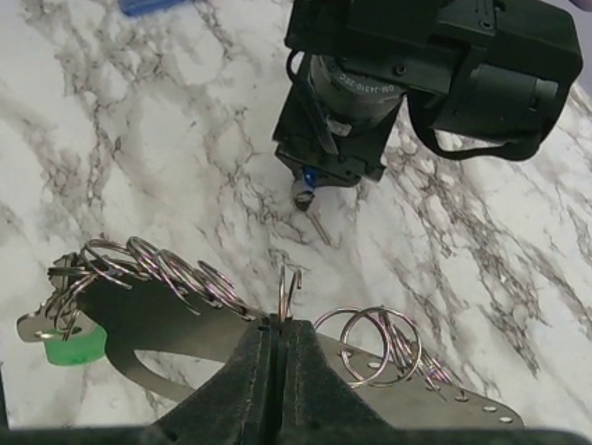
viewer distance to pixel <475, 333>: 43.8cm
depth to the green key at pixel <75, 349>: 16.1cm
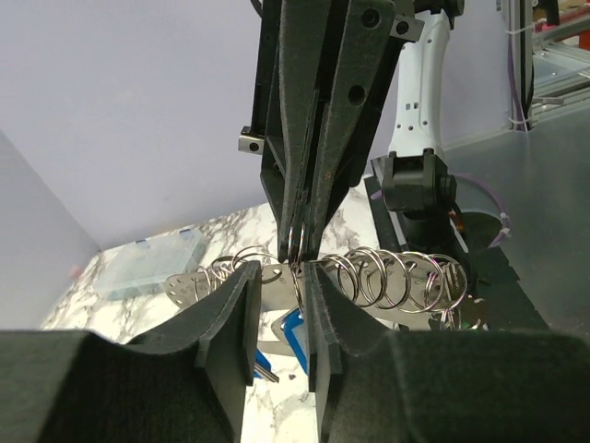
viewer distance to pixel <447, 215>: 50.0cm
depth to pixel <111, 189>: 86.0cm
